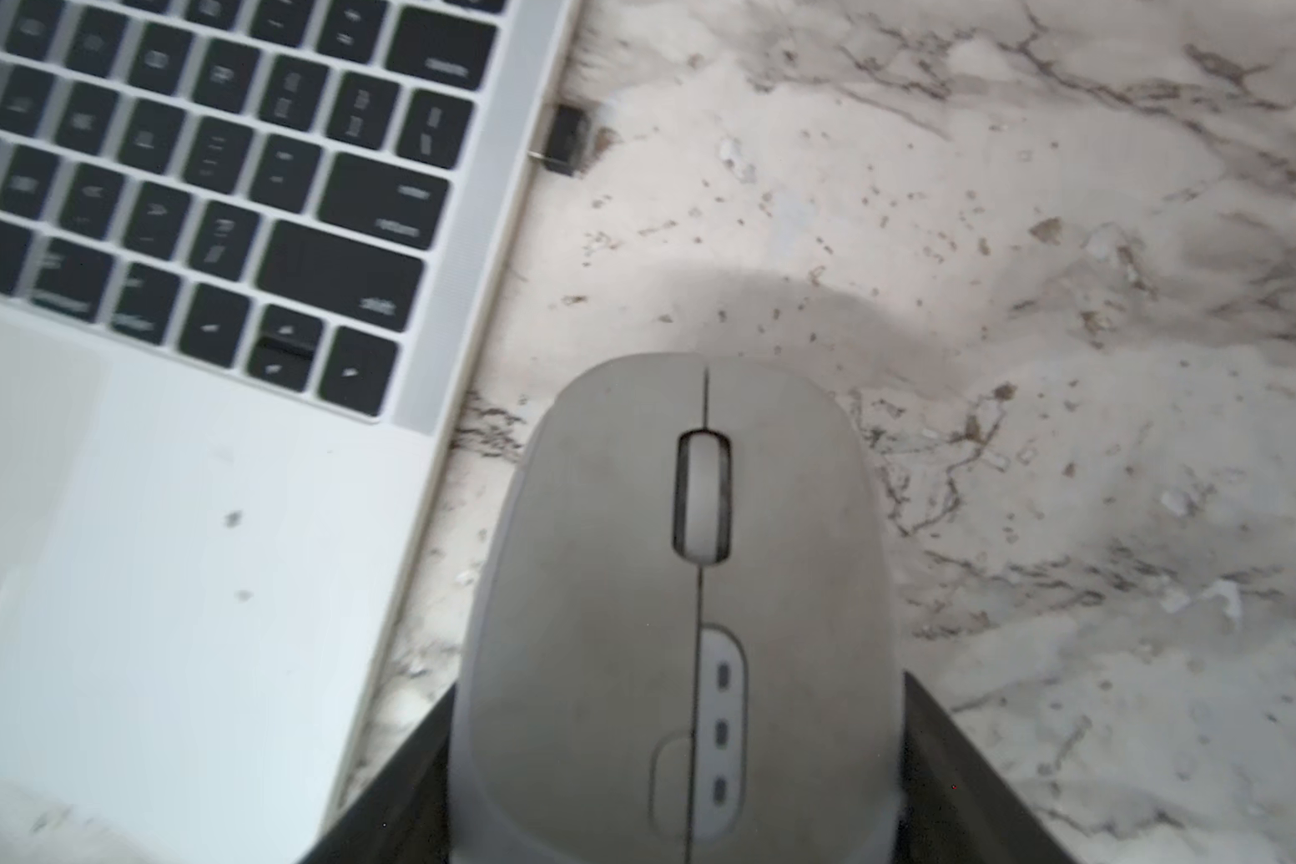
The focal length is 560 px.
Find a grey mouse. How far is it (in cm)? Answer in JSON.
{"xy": [674, 732], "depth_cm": 6.3}
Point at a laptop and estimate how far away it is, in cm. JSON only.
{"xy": [202, 109], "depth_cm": 13.8}
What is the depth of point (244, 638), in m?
0.12
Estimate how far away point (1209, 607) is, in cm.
11.5
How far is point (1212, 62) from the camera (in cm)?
12.6
